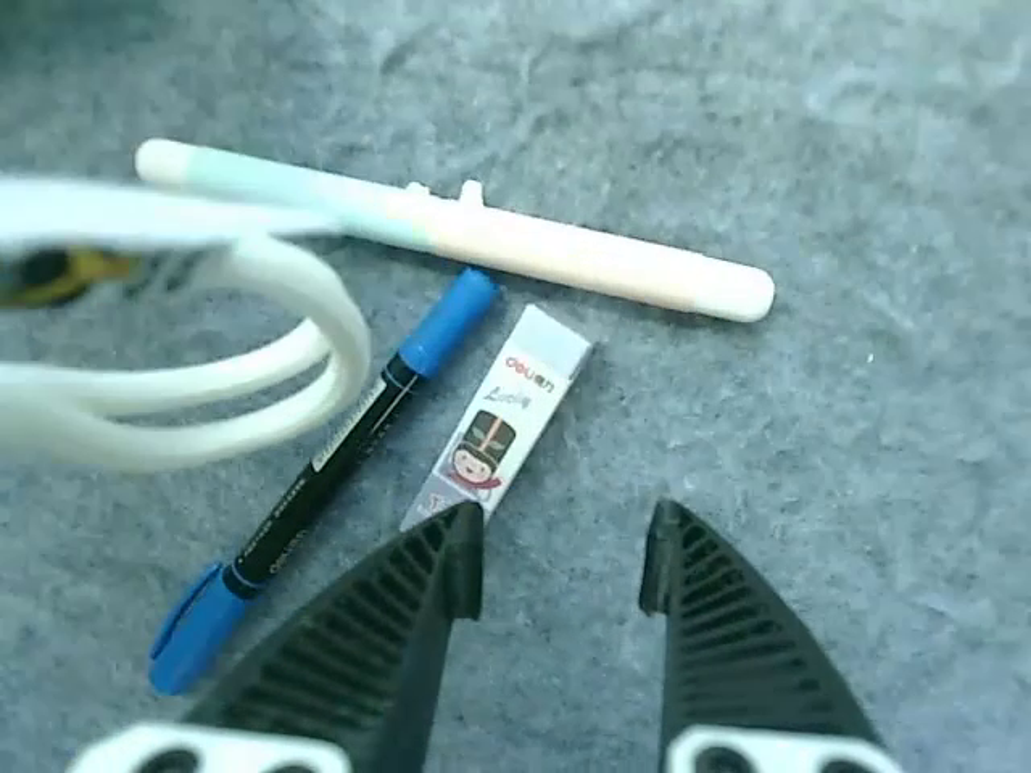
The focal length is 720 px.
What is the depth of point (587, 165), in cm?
15.8
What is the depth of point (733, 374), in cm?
16.1
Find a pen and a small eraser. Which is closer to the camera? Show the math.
Pen: at (202, 620), depth ≈ 18.6 cm
Small eraser: at (535, 369), depth ≈ 15.4 cm
Comparison: 15.4 < 18.6
Closer: small eraser
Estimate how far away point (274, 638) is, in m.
0.09
